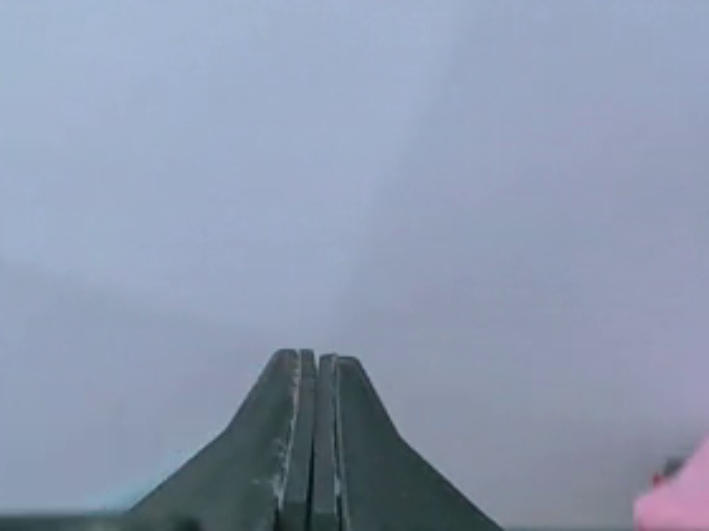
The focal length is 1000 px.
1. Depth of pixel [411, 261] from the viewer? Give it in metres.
Roughly 0.958 m from the viewpoint.
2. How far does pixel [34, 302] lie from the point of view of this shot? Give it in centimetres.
Roughly 101.6 cm.
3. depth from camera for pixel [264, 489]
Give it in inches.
The depth is 3.4 in.
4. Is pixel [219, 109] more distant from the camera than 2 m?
No.
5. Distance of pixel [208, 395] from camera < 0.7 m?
No.
